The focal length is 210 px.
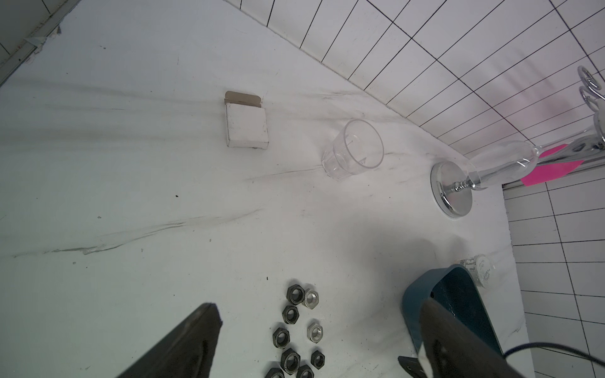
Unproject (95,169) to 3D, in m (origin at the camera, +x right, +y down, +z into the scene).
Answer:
(-0.253, -0.022, 0.250)

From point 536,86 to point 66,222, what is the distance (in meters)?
0.835

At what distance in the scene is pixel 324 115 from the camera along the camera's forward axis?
1.452 feet

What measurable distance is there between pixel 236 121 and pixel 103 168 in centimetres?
17.0

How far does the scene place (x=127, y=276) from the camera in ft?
0.785

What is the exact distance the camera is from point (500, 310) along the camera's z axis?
22.03 inches

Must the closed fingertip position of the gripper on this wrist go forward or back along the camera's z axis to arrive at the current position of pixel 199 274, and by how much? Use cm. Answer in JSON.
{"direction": "forward", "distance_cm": 17.7}

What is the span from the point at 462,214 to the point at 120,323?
69.1 cm

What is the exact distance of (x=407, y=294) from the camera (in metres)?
0.407

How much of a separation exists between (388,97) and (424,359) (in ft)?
1.683

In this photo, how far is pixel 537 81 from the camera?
45.9 centimetres

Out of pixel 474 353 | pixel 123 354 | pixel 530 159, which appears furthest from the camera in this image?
pixel 530 159

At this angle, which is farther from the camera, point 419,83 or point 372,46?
point 419,83

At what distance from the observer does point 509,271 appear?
2.076ft

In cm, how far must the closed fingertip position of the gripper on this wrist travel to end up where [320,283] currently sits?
26.7

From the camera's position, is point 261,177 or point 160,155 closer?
point 160,155

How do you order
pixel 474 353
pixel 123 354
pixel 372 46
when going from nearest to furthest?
pixel 474 353, pixel 123 354, pixel 372 46

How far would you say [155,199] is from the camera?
0.886 ft

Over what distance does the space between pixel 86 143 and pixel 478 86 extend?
71.7 centimetres

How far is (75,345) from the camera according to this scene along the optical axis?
20.9 centimetres

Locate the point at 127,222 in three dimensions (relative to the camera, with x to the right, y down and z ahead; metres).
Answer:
(-0.217, 0.036, 0.251)

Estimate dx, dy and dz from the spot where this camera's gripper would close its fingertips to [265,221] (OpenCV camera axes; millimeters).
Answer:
(-70, -4, 233)

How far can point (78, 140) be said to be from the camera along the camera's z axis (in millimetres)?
250

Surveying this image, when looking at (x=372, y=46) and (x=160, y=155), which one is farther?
(x=372, y=46)

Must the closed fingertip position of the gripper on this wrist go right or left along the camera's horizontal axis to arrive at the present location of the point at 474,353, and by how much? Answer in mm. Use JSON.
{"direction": "right", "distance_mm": 49}

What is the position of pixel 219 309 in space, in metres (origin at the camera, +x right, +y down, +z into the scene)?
(-0.117, 0.144, 0.272)

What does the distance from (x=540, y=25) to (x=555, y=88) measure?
0.557 ft
